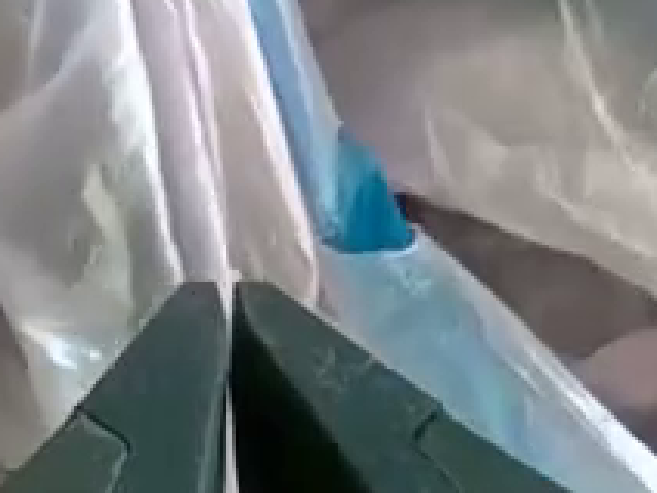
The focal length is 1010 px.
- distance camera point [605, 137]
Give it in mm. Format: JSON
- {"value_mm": 182}
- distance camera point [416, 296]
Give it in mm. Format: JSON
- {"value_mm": 180}
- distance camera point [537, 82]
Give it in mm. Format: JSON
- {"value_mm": 186}
